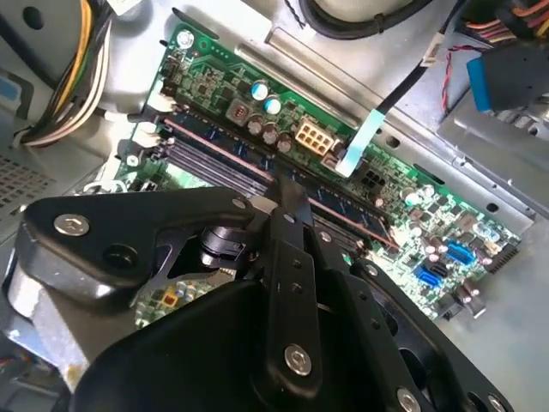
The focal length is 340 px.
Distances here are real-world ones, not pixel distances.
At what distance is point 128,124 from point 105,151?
0.086 feet

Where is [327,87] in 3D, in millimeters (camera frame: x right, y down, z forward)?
(29, -64, 184)

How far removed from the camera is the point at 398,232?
0.199 m

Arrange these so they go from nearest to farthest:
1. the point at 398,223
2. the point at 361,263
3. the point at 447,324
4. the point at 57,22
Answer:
the point at 361,263 → the point at 57,22 → the point at 398,223 → the point at 447,324

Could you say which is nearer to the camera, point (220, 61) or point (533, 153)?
point (533, 153)

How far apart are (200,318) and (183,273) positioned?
0.032m

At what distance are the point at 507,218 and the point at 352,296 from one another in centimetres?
19.0

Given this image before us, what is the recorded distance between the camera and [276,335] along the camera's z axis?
6.5cm

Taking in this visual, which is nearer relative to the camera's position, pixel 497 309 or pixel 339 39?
pixel 339 39

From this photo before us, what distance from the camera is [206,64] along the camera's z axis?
17.0 centimetres

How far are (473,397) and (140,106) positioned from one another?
19.0 cm

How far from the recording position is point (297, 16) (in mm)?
168

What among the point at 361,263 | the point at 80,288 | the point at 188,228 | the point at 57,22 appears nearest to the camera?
the point at 80,288

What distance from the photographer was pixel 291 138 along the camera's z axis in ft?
0.599

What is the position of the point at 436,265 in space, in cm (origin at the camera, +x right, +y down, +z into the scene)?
(10.8, 4.0, 22.4)

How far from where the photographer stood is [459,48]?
16.7 cm

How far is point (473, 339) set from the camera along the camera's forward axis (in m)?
0.223

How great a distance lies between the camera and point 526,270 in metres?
0.212

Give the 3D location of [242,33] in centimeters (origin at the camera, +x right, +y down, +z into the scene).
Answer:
(-1.6, -8.6, 16.9)

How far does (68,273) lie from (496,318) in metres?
0.245

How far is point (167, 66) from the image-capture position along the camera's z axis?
168mm

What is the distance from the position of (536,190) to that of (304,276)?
0.099 m
